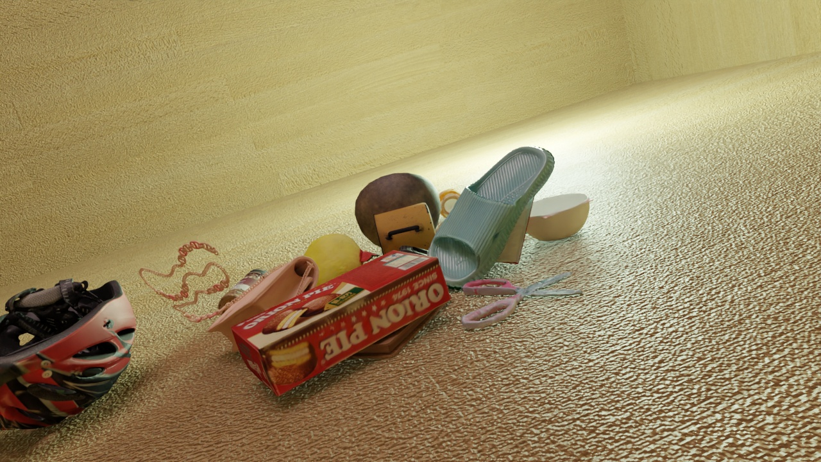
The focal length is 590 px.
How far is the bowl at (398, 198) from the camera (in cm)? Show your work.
Endpoints: (356, 221), (437, 193)
Physical size ≈ 15.9 cm
Size in the image = √((437 - 356)² + (221 - 193)²) = 86 px
Distance from the camera = focal length · physical size / size in the image = 590 · 15.9 / 86 = 109.1 cm
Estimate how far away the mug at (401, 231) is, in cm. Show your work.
Endpoints: (378, 238), (433, 224)
Physical size ≈ 9.5 cm
Size in the image = √((433 - 378)² + (238 - 224)²) = 57 px
Distance from the camera = focal length · physical size / size in the image = 590 · 9.5 / 57 = 98.3 cm
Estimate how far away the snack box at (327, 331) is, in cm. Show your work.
Endpoints: (245, 364), (440, 267)
Physical size ≈ 25.7 cm
Size in the image = √((440 - 245)² + (364 - 267)²) = 218 px
Distance from the camera = focal length · physical size / size in the image = 590 · 25.7 / 218 = 69.6 cm
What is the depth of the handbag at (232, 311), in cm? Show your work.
Endpoints: (138, 273), (318, 273)
Physical size ≈ 24.2 cm
Size in the image = 318 - 138 = 180 px
Distance from the camera = focal length · physical size / size in the image = 590 · 24.2 / 180 = 79.3 cm
